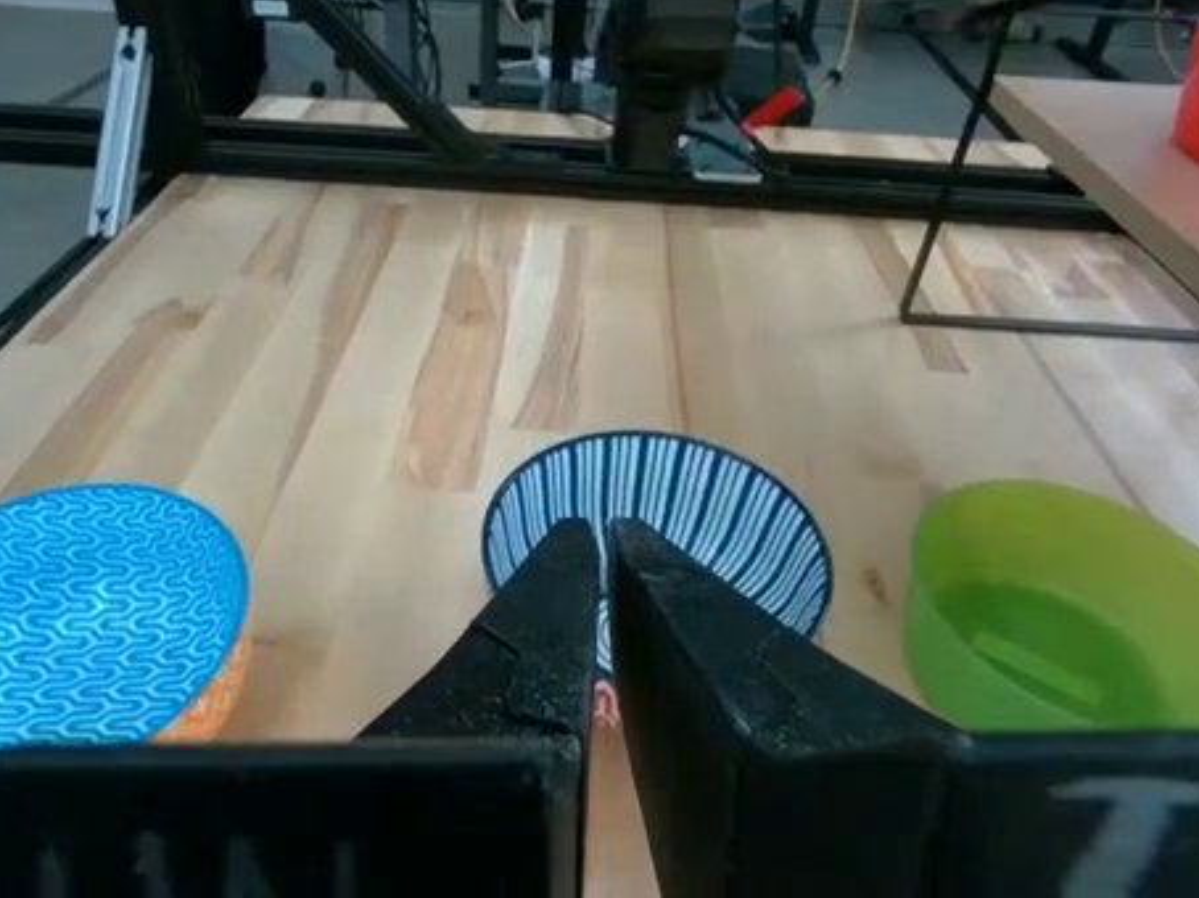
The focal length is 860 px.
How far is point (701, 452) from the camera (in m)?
0.330
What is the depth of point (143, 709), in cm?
28.1
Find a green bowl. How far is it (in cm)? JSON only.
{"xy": [1086, 629], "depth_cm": 33.2}
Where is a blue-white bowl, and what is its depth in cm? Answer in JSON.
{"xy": [664, 479], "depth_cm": 33.3}
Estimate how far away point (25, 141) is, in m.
0.667
